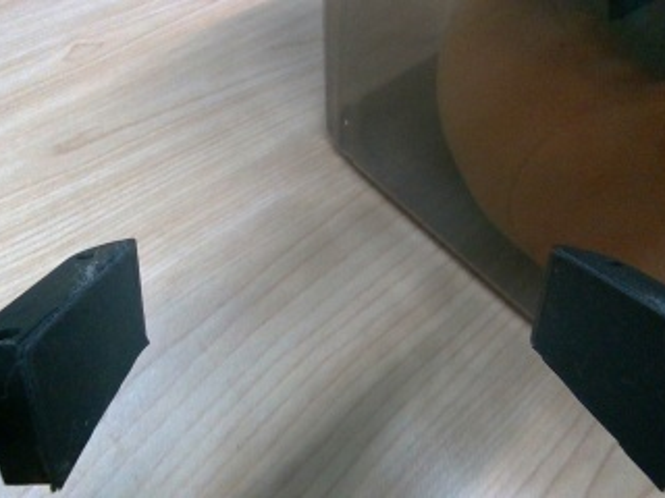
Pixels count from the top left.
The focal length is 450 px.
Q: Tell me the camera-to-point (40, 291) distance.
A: It's 6.9 cm away.
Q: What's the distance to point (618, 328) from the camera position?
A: Estimated at 7.8 cm.
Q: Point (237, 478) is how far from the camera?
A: Approximately 13.0 cm.
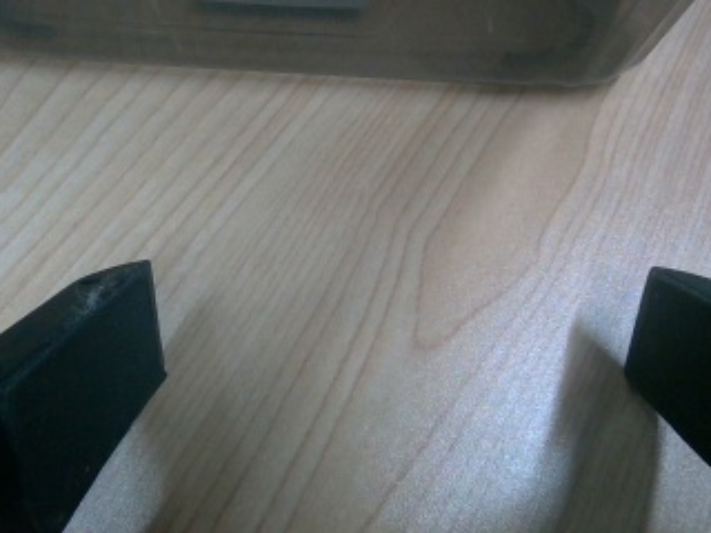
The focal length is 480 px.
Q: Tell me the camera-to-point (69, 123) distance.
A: It's 12.1 cm away.
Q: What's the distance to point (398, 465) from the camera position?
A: Estimated at 8.9 cm.
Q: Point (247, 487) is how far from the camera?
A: Approximately 8.7 cm.
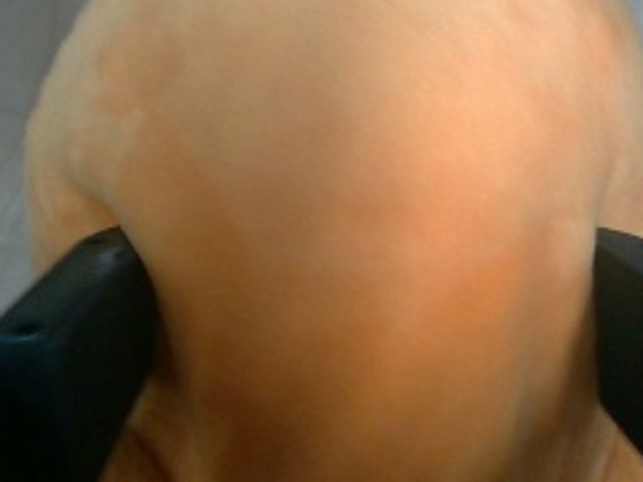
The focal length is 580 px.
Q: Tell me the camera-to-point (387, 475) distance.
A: It's 8.7 cm away.
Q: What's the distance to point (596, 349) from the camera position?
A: Estimated at 9.6 cm.
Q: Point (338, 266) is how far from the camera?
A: Approximately 8.5 cm.
